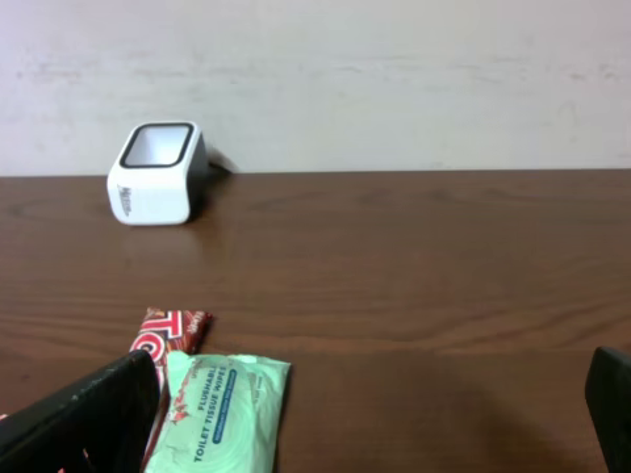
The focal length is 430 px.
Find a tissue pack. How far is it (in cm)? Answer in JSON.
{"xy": [220, 407], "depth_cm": 24.0}
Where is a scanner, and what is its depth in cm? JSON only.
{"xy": [157, 172], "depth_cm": 45.7}
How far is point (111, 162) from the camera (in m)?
0.60
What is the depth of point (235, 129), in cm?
57.5
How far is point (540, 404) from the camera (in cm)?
27.6
